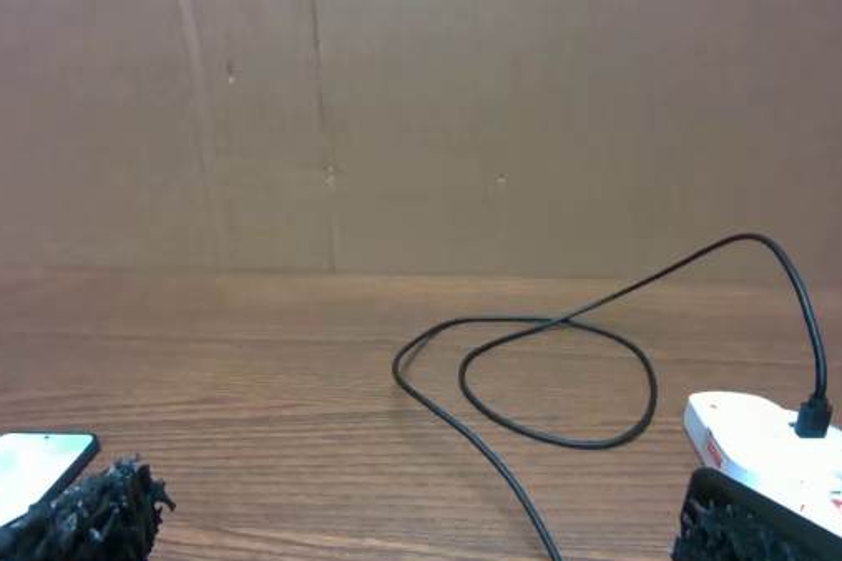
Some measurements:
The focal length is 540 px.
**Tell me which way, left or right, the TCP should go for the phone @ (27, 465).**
Going by the photo, left.

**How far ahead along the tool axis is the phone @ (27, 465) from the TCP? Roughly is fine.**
Something like 20 cm.

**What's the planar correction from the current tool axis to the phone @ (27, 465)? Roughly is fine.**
Shift 26 cm to the left and 18 cm down.

